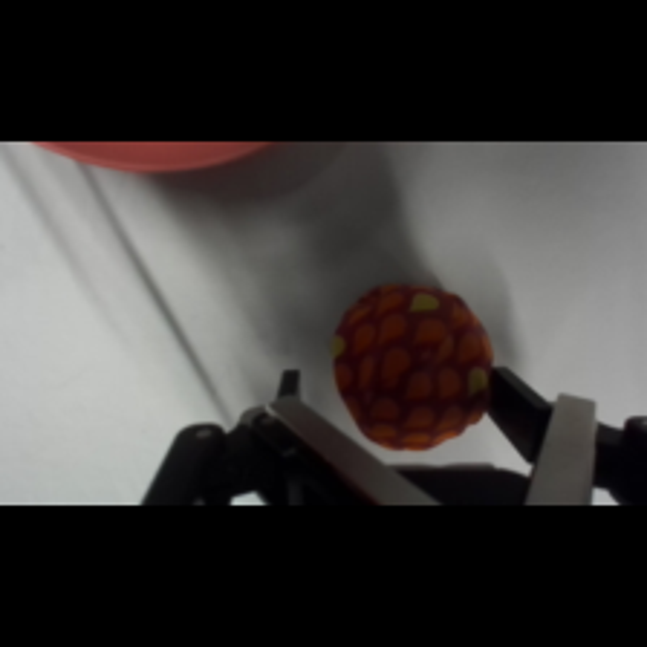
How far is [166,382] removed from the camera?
0.637ft

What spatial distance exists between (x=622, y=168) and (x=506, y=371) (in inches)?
4.33

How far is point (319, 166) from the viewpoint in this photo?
6.32 inches

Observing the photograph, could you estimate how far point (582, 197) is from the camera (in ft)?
0.526

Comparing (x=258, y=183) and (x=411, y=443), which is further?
(x=258, y=183)

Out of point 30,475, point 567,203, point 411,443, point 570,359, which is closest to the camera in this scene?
point 411,443

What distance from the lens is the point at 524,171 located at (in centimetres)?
15.8

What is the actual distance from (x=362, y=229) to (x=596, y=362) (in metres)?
0.141

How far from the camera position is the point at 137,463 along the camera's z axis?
0.210m

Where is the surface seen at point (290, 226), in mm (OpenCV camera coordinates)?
(-17, -49, 169)

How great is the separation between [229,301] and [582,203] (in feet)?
0.572

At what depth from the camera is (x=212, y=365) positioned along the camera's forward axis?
19.0 cm

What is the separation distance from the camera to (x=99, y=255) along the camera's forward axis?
0.175 metres

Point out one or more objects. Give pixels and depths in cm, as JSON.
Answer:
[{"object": "red ball", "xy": [414, 365], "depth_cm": 13.6}]

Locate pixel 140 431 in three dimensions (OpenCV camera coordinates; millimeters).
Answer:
(-108, 61, 204)

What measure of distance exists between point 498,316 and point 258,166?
0.454 ft

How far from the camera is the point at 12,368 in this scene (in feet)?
0.637
